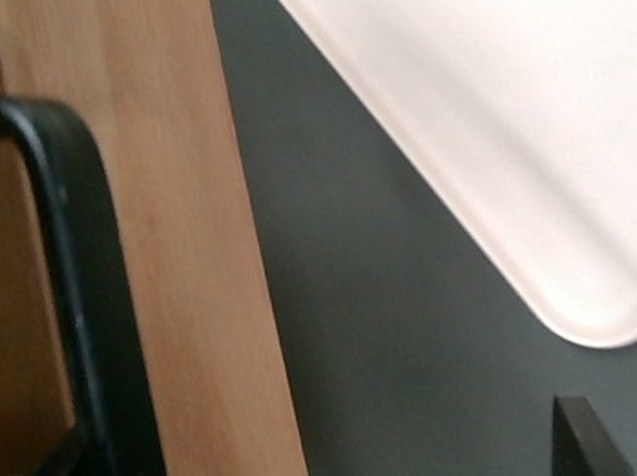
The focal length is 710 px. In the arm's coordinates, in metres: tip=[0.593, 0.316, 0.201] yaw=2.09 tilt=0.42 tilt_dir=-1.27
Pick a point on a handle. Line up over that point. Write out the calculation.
Handle: at (92, 274)
Where the gripper would land: (538, 255)
Error right in the picture: about -0.025 m
Error up in the picture: about 0.036 m, ignoring height (the point only appears below the landing spot because of the viewpoint)
Picture right, in the arm's axes = (cos(yaw), sin(yaw)) = (cos(2.09), sin(2.09)) = (-0.496, 0.868)
Picture up, in the arm's axes = (-sin(yaw), cos(yaw)) = (-0.868, -0.496)
Move = error right * picture right + error up * picture up = -0.025 * (-0.496, 0.868) + 0.036 * (-0.868, -0.496) = (-0.019, -0.040) m
Target = tip + move = (0.593, 0.316) + (-0.019, -0.040) = (0.574, 0.276) m
Distance to move = sqrt((-0.019)^2 + (-0.040)^2) = 0.044 m
Lined up already (within 0.02 m)? 0.044 >= 0.02, so no
